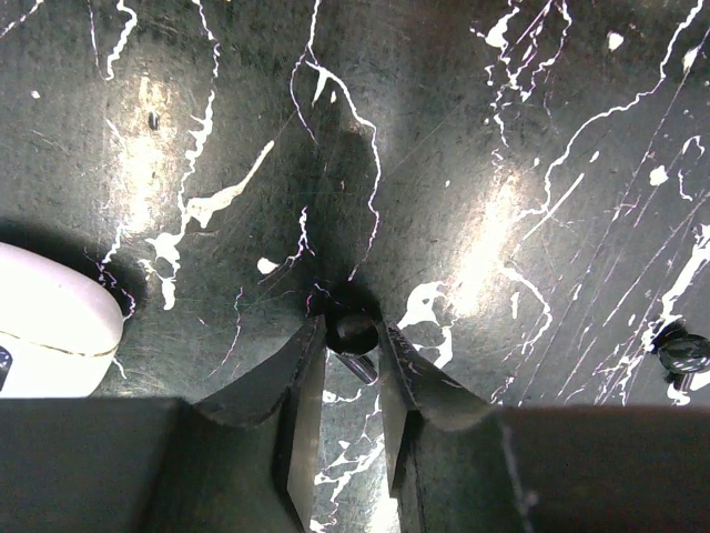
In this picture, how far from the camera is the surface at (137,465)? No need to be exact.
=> roughly 30 millimeters
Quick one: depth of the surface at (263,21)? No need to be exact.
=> roughly 114 millimeters
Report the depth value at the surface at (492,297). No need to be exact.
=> roughly 157 millimeters
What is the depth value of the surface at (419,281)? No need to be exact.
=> roughly 151 millimeters
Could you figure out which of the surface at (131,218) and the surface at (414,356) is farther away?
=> the surface at (131,218)
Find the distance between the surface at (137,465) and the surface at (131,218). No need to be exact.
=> roughly 116 millimeters
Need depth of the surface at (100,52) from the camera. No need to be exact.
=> roughly 112 millimeters
